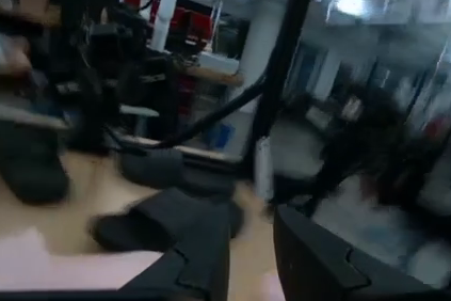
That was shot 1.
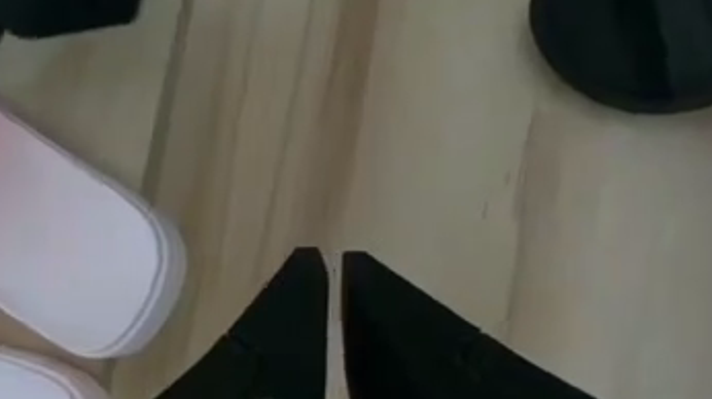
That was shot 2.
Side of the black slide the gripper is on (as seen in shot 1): right
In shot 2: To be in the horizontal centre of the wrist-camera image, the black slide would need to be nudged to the left.
